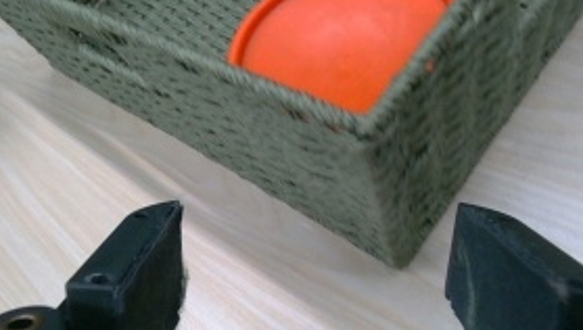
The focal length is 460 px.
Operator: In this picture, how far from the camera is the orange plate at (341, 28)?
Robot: 29.5 cm
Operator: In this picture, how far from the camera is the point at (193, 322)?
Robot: 25.0 cm
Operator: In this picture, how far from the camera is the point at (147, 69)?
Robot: 22.4 cm
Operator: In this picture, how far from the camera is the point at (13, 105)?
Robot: 42.2 cm
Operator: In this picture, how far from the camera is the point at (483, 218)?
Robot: 9.1 cm
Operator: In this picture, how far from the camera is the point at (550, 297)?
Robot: 6.8 cm
